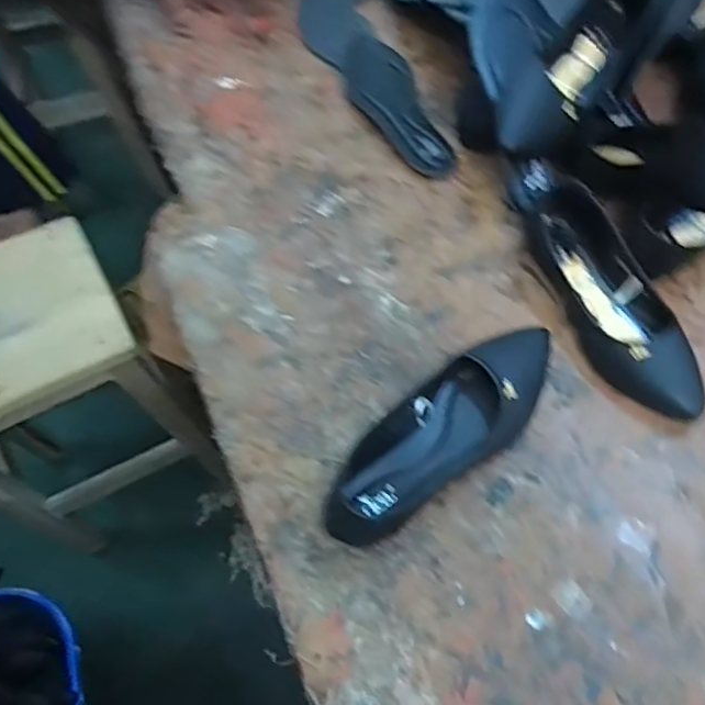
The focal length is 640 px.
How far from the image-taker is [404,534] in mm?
497

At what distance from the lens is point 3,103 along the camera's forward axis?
104.2cm

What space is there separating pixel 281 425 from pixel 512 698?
0.959ft

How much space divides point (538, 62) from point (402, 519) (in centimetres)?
47.0

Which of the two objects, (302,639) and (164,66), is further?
(164,66)

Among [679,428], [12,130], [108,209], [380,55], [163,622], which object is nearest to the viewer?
[679,428]

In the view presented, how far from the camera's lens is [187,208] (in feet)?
2.368

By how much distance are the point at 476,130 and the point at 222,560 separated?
0.930m

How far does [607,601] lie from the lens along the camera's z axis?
0.450m

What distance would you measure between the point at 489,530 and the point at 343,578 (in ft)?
0.396

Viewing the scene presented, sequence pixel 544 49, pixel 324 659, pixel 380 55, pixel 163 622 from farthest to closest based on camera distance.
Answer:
1. pixel 163 622
2. pixel 380 55
3. pixel 544 49
4. pixel 324 659

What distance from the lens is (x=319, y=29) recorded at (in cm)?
86.7

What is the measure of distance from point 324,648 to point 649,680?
0.802 feet

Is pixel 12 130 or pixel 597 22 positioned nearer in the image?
pixel 597 22

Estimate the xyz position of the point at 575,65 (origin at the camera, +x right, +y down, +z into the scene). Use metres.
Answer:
(0.233, -0.290, 0.672)

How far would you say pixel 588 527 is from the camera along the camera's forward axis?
481mm

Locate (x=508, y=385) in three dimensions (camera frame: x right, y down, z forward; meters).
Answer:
(0.130, 0.029, 0.512)

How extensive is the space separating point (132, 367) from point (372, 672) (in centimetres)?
77.2

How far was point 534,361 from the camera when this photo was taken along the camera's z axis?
533mm

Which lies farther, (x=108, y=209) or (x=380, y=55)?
(x=108, y=209)

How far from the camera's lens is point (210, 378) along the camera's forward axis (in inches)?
23.64

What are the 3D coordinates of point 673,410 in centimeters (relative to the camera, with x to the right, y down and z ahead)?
(27.9, 5.0, 51.6)

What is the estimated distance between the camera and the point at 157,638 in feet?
3.885
